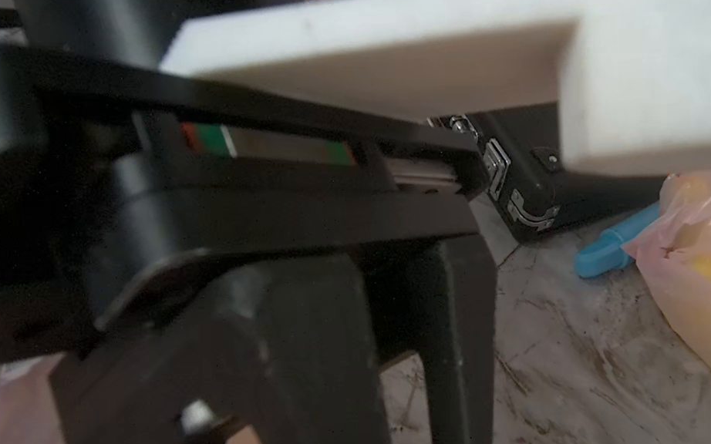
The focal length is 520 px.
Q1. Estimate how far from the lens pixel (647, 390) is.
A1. I'd estimate 0.316 m.

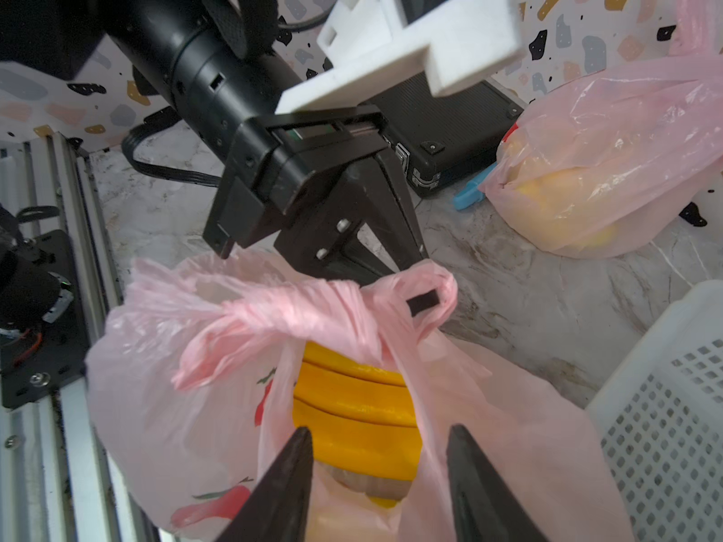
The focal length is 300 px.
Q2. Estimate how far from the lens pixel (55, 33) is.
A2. I'd estimate 0.126 m.

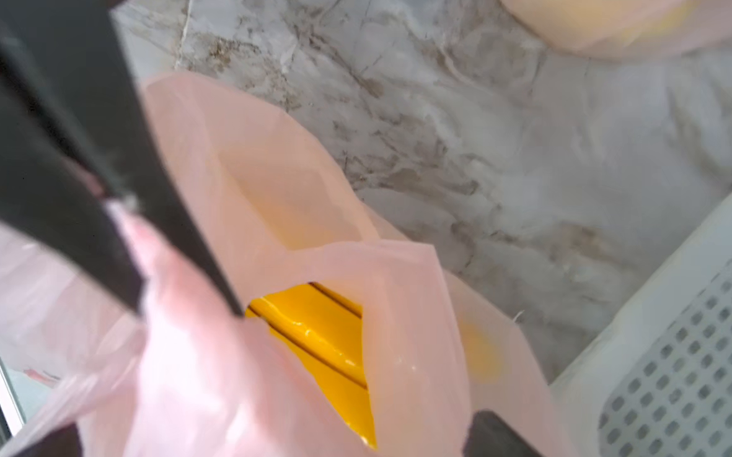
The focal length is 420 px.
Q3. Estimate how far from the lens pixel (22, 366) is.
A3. I'd estimate 0.242 m.

